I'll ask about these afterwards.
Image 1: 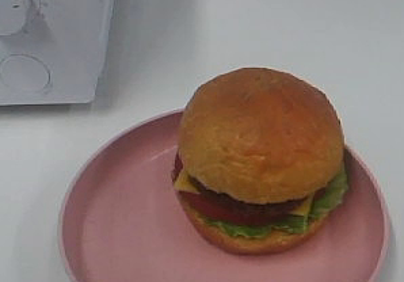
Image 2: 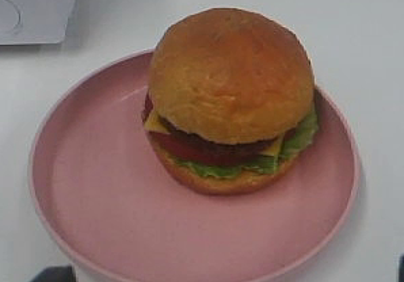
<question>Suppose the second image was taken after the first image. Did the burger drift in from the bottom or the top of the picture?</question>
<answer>the bottom</answer>
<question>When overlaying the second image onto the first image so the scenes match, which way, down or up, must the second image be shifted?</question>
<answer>down</answer>
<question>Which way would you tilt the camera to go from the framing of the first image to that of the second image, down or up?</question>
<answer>down</answer>
